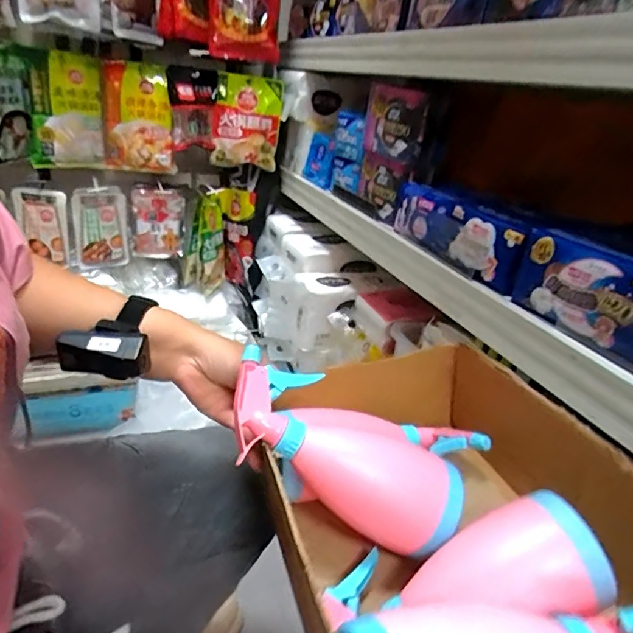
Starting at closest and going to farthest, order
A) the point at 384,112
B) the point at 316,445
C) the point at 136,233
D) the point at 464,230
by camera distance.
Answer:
1. the point at 316,445
2. the point at 464,230
3. the point at 384,112
4. the point at 136,233

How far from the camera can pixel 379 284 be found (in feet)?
3.569

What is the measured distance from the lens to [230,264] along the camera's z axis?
1326mm

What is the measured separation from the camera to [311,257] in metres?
1.083

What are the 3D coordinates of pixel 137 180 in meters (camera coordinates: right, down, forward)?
(-0.474, -0.361, 1.275)

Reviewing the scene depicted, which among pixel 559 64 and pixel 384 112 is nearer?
pixel 559 64

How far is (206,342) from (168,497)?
0.596 feet

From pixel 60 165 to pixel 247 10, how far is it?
0.517 metres

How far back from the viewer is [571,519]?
12.84 inches

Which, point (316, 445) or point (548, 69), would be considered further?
point (548, 69)

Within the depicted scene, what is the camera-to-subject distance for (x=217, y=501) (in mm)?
507

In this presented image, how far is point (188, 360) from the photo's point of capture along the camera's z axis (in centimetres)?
43.1

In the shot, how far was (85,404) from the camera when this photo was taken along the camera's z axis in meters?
1.167

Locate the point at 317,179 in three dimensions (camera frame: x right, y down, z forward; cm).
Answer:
(0.2, -32.2, 112.8)

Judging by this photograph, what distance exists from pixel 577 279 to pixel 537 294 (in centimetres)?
5.3

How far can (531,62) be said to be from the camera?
1.776ft

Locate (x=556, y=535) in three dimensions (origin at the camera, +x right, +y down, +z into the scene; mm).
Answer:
(162, 147, 324)

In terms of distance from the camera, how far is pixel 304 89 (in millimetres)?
1109

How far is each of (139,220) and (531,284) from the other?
0.981m

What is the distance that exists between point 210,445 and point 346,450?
0.231 meters

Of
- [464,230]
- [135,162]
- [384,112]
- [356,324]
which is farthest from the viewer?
[135,162]

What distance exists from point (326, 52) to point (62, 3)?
21.11 inches

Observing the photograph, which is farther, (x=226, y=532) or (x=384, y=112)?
(x=384, y=112)
